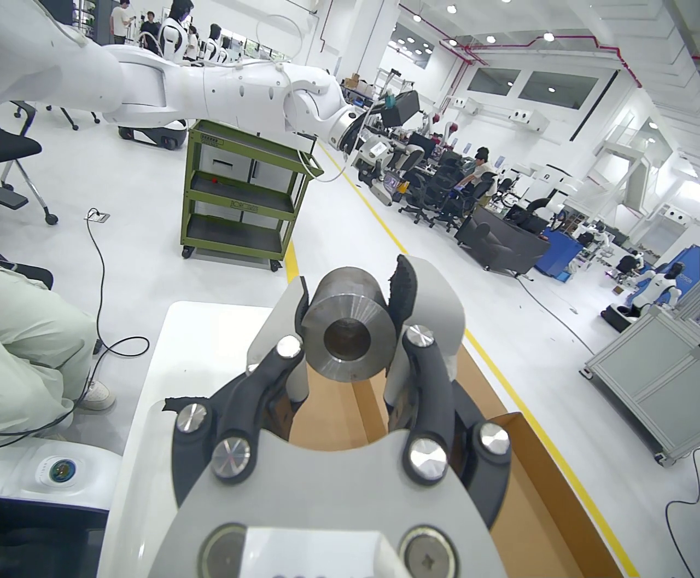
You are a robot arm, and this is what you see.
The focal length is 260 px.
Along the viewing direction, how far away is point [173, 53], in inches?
Around 94.2 inches
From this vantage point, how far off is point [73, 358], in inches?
Around 26.1 inches
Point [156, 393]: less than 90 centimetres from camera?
Yes
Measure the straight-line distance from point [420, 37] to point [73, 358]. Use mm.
Around 8211 millimetres
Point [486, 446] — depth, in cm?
Around 6.4 centimetres
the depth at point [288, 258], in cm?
Around 193.0 centimetres
